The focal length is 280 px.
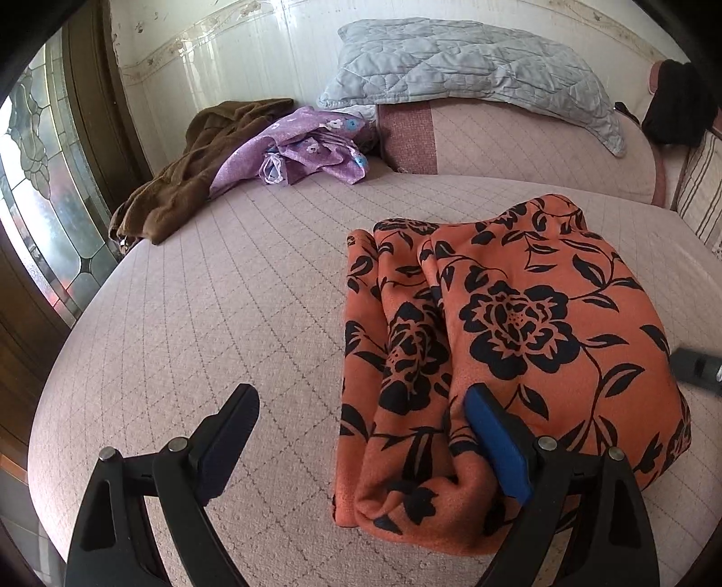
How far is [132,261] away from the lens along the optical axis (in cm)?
38.6

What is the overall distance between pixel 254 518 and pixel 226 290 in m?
0.22

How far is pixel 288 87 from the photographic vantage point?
1.964 ft

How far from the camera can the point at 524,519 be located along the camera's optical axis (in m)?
0.04

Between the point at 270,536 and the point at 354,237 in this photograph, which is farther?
the point at 354,237

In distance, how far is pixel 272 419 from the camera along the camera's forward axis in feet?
0.55

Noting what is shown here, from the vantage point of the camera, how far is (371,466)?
0.09 metres

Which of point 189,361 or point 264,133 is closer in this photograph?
point 189,361

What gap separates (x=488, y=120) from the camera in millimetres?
387

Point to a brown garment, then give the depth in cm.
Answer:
[194,176], 41.7 cm

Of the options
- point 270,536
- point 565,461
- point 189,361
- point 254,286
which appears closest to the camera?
point 565,461

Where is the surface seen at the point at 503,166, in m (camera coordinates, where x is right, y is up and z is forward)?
(0.280, 0.281, 0.436)

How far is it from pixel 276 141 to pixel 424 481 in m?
0.47

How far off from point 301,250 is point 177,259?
21.0 cm

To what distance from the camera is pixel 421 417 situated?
0.11m

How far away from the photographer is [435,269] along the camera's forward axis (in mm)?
182

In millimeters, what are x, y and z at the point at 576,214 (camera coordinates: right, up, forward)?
(211, 93, 198)

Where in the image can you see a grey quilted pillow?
(474, 68)

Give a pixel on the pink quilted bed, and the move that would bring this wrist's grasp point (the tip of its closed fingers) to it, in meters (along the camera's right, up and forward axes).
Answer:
[203,316], offset (-0.157, 0.028, 0.117)

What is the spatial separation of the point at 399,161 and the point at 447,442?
521 millimetres

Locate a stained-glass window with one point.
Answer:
(41, 194)
